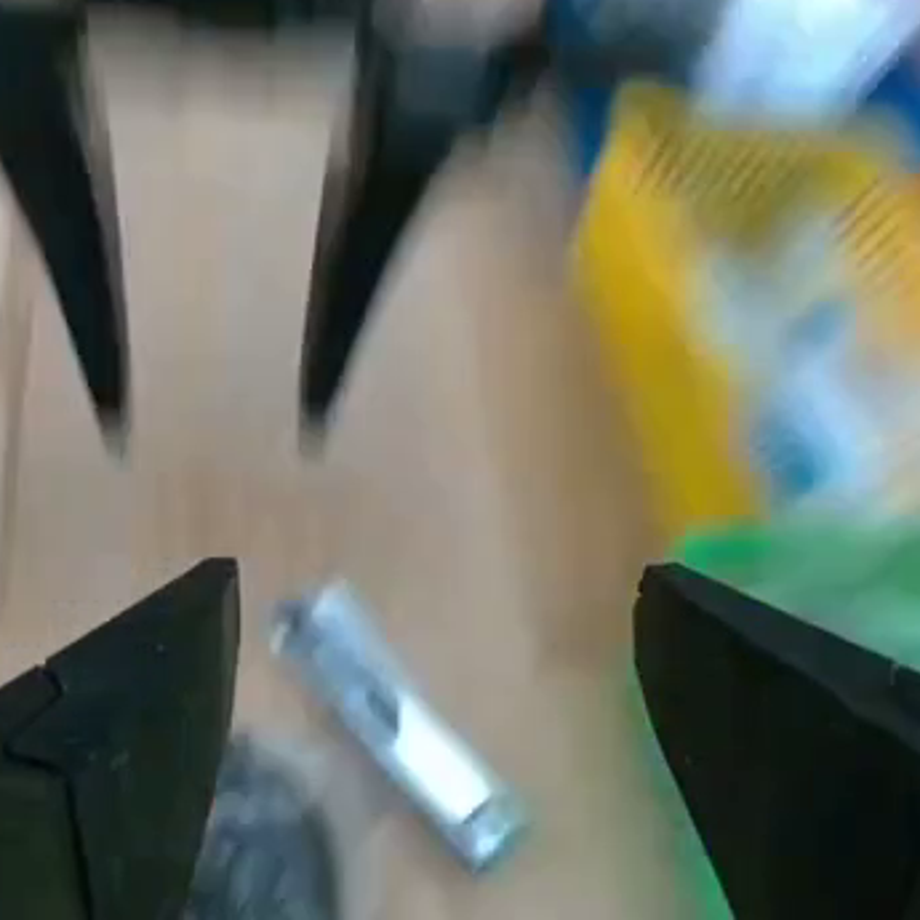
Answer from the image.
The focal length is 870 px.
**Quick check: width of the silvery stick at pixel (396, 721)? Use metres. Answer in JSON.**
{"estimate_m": 0.021}

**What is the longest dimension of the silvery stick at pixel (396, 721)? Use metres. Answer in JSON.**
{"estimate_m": 0.080}

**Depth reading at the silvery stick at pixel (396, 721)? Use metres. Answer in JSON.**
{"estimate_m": 0.216}

